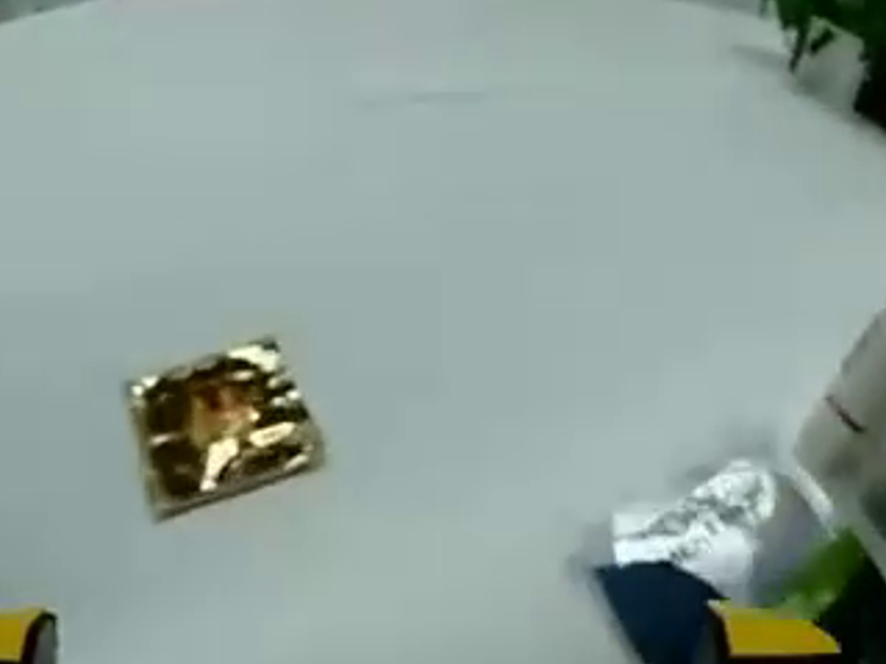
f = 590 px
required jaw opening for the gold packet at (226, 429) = 6 cm
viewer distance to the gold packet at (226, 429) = 21 cm
